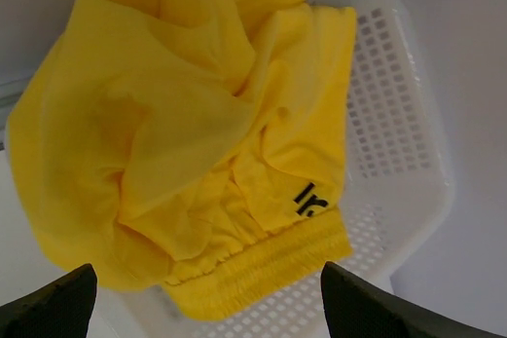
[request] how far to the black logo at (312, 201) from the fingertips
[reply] 0.220 m
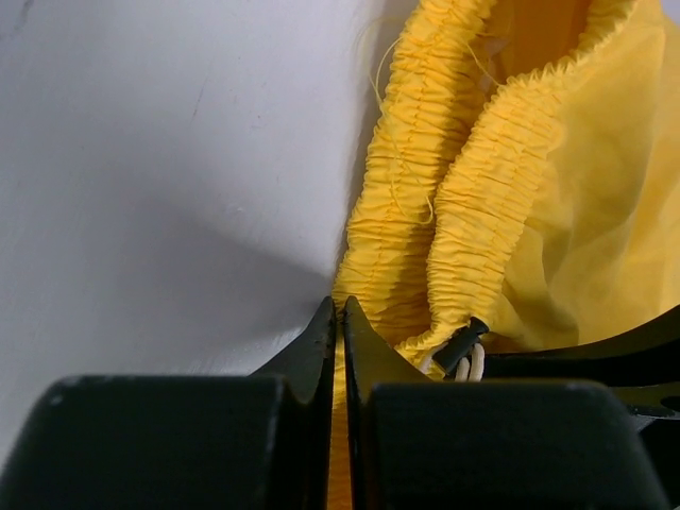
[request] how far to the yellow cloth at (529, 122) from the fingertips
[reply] 0.095 m
